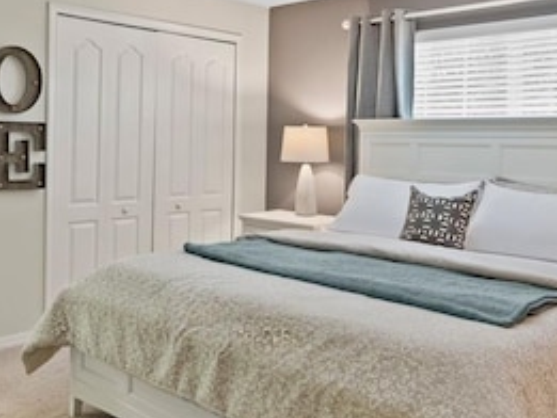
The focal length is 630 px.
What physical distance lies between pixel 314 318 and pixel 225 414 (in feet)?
1.55

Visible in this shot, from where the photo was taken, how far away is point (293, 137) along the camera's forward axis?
4652 mm

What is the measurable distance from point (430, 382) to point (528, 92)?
2.61 metres

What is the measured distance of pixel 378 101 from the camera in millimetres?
4346

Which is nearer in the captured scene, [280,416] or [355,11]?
[280,416]

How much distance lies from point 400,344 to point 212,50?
3553mm

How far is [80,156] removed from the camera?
4240mm

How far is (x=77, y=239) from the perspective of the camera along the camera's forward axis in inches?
169

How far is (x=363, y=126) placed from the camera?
172 inches

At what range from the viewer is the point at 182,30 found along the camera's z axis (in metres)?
4.66

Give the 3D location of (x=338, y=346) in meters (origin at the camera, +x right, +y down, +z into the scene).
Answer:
(0.19, 0.41, 1.98)

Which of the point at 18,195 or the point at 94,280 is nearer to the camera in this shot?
the point at 94,280

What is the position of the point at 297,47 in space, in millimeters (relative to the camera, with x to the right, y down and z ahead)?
(163, -1324, 5059)

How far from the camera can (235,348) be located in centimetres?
221

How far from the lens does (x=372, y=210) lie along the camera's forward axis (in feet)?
12.4

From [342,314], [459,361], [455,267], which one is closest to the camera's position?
[459,361]

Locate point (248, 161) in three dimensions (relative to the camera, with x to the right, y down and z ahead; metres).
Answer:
(-0.24, -0.42, 5.31)

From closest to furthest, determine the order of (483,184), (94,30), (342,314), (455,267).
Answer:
(342,314), (455,267), (483,184), (94,30)

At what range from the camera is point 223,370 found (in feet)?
7.36

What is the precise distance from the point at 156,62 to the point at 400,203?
6.86ft

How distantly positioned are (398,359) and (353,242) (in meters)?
1.36

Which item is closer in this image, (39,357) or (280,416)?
(280,416)

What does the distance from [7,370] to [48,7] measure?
7.08 ft
